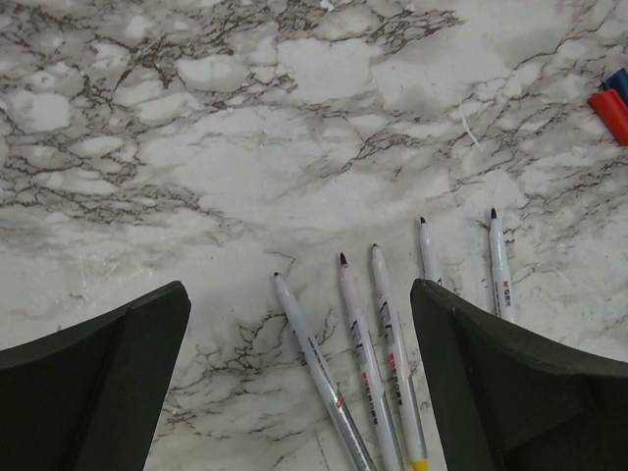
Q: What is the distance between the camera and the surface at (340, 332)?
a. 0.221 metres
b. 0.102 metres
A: a
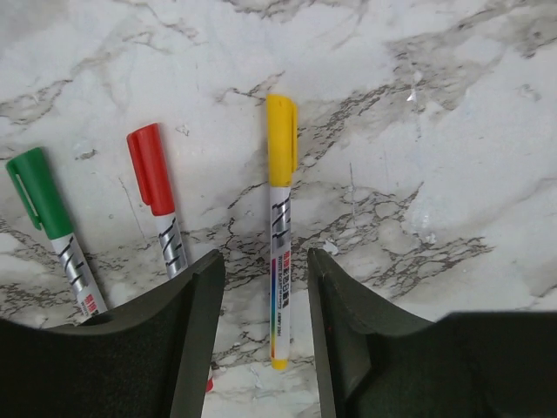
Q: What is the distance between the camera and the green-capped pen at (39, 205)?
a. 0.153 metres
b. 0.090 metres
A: a
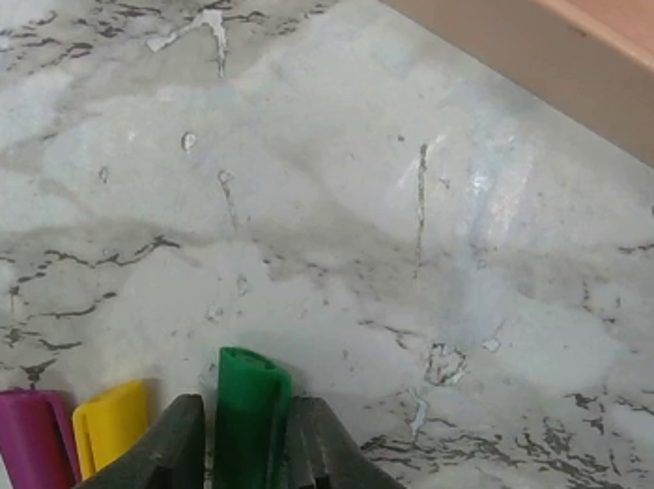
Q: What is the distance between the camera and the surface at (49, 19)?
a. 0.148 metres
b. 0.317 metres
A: a
